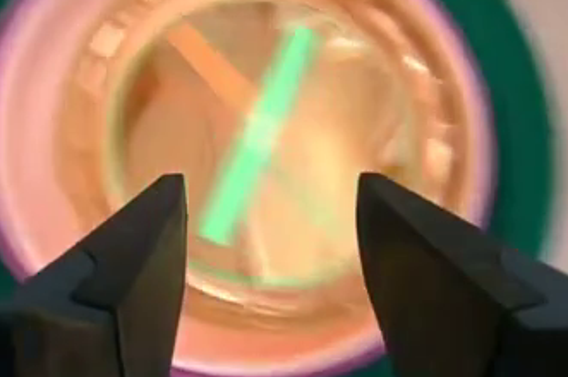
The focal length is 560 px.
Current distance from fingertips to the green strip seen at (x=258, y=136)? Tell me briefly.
Looks like 103 mm.

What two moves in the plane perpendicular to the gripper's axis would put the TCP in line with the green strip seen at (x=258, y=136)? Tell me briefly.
You'd move 6 mm right and 26 mm down.

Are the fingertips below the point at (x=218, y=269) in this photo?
No.

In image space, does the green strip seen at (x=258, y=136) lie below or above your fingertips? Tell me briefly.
The green strip seen at (x=258, y=136) appears above the fingertips in the picture.

